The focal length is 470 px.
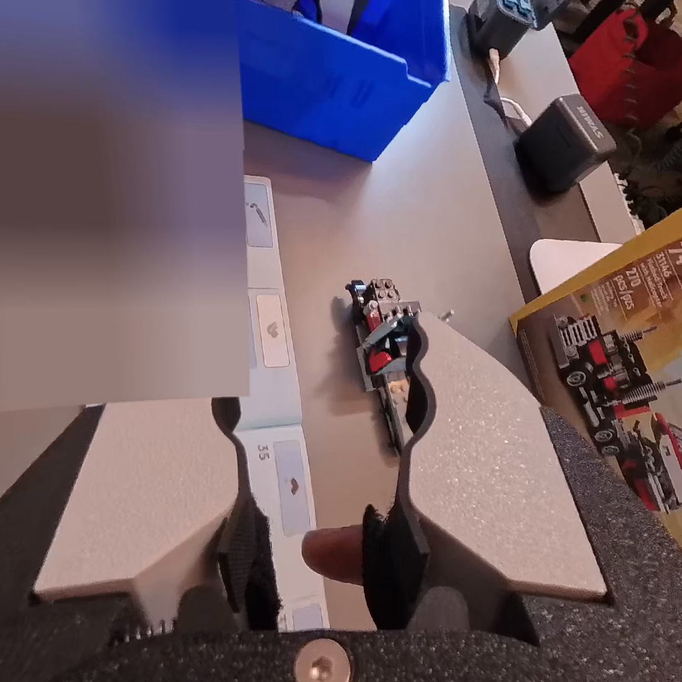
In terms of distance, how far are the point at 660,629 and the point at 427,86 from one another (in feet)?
1.154

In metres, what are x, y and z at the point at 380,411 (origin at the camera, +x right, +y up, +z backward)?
(0.027, -0.050, -0.330)

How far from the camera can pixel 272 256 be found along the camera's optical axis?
0.344 m

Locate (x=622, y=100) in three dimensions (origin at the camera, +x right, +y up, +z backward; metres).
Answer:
(1.134, 0.975, -1.934)

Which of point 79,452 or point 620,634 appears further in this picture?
point 79,452

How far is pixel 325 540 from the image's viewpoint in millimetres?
113

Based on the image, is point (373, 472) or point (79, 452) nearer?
point (79, 452)

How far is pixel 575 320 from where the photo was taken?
1.146 feet

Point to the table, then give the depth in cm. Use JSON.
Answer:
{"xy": [395, 224], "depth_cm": 40.2}

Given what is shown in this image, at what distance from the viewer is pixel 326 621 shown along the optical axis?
0.872 feet

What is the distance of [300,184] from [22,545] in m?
0.351

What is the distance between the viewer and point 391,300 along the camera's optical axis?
330mm

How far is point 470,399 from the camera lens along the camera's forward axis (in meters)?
0.095

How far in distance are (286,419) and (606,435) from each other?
0.223m

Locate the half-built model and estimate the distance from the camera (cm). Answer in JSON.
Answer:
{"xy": [380, 348], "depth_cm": 30.4}

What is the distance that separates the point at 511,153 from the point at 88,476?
0.529 m

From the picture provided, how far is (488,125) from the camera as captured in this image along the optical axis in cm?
50.5

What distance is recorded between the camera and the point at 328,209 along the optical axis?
38.1 centimetres
